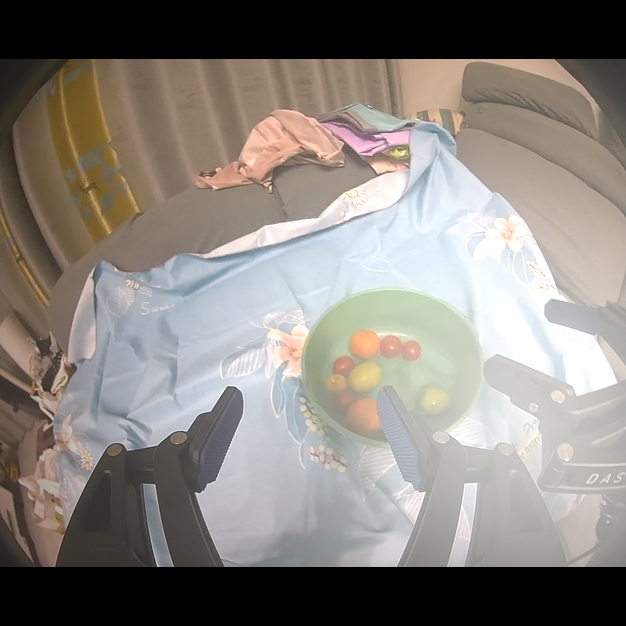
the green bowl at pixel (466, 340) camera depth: 25.0 cm
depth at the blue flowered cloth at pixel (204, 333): 41.8 cm
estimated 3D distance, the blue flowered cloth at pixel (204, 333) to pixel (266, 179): 39.1 cm
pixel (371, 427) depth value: 23.5 cm
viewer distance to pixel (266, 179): 50.2 cm
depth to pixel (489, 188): 43.9 cm
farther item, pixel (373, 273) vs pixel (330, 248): pixel (330, 248)
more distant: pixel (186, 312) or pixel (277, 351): pixel (186, 312)
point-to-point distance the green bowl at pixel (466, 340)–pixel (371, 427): 15.3 cm
